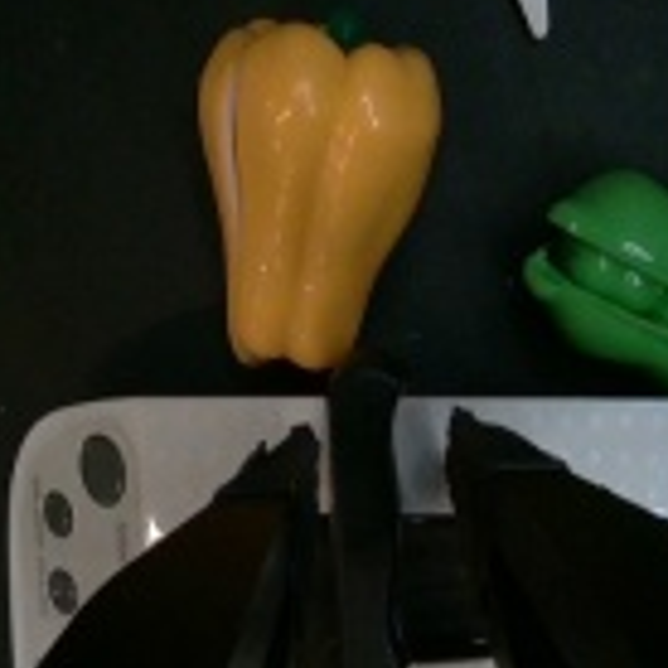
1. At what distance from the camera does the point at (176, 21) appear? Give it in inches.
Approximately 8 in
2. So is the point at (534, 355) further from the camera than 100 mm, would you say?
Yes
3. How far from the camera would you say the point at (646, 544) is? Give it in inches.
Approximately 4 in
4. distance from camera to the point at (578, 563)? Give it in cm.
Approximately 9 cm
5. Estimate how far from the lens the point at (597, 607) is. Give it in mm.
Approximately 83 mm
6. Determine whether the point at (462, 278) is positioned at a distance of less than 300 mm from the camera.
Yes
